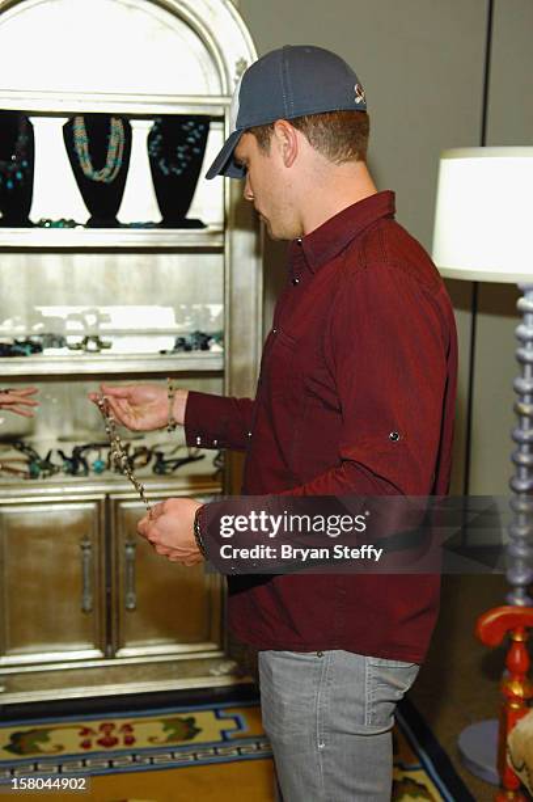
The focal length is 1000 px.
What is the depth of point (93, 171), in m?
2.992
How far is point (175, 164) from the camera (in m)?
3.031
